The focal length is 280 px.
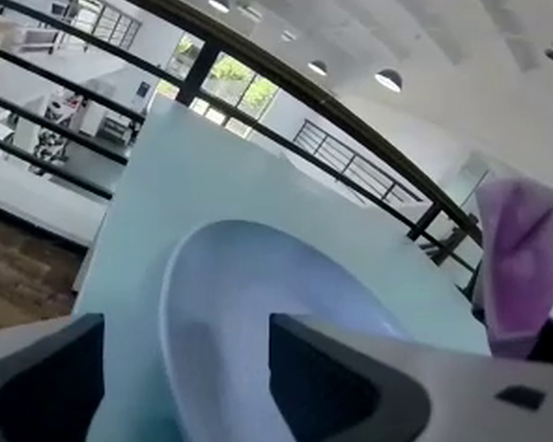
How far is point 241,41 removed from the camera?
2.612ft

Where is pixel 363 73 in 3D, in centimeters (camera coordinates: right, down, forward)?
(233.2, -357.9, 665.6)

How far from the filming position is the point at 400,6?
4.132m

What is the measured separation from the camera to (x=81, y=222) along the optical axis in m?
0.936

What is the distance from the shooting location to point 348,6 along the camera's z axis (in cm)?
476.2

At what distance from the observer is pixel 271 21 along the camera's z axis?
5.875m

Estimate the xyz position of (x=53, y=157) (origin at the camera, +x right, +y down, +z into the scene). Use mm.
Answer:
(-3646, -1007, 3598)

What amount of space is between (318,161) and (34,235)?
120.3 centimetres

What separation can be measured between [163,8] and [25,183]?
0.897 m

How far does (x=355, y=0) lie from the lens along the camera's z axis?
177.38 inches

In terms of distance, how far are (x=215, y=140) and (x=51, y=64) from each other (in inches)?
131.02

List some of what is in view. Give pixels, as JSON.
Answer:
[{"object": "plate", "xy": [247, 347]}]

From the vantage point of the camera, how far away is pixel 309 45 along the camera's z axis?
634.8 centimetres

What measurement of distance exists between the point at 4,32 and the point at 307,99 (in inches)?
39.68

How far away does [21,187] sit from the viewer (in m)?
0.821
